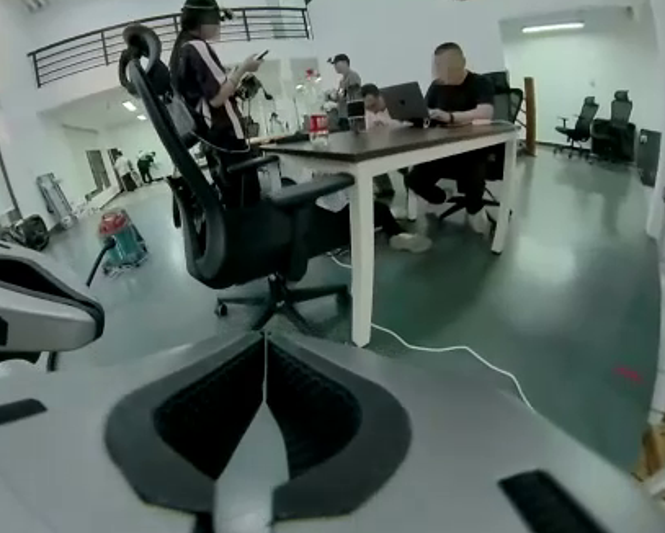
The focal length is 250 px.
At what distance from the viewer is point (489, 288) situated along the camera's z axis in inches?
50.38

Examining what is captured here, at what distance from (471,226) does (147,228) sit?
11.163 ft

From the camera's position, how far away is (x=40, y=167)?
216.1 cm

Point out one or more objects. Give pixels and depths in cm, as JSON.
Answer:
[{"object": "table", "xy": [402, 147], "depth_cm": 69.1}, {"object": "vacuum cleaner", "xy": [121, 242], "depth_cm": 153.9}]

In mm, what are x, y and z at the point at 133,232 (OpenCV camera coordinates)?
(-1669, -222, 1640)

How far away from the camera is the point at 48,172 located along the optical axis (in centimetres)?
240.9

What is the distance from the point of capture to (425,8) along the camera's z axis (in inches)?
94.40

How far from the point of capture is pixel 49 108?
1.996 metres

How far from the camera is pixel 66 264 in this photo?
173.5 centimetres

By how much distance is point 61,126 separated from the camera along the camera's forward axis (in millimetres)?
2820

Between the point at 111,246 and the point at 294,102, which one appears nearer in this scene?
the point at 111,246

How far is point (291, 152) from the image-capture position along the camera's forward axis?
0.924 m

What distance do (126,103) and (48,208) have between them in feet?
11.129

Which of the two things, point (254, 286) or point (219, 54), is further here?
point (219, 54)

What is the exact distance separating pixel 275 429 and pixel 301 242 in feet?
2.028

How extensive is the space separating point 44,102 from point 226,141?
522.1 centimetres

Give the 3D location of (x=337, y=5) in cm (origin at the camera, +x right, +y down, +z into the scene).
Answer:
(47.8, -509.4, 336.6)

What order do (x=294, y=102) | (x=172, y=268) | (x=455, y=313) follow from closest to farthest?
(x=455, y=313) < (x=172, y=268) < (x=294, y=102)
